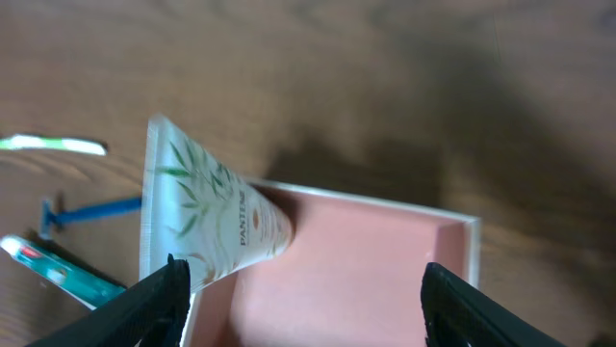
<question>Which image direction, right or left, takes a centred tool toward the toothpaste tube at pixel (90, 289)?</question>
<answer>left</answer>
<question>If a laser pointer's dot moved from the toothpaste tube at pixel (90, 289) to the white-green packet at pixel (213, 223) on a screen displaying this picture, would it travel left or right?</question>
<answer>right</answer>
<question>Is a left pan the correct fix for the white-green packet at pixel (213, 223) being off-centre?</question>
<answer>yes</answer>
<question>Printing this photo line by line beginning at the top, would the white-green packet at pixel (213, 223) start printing later than the toothpaste tube at pixel (90, 289)?</question>
<answer>no</answer>
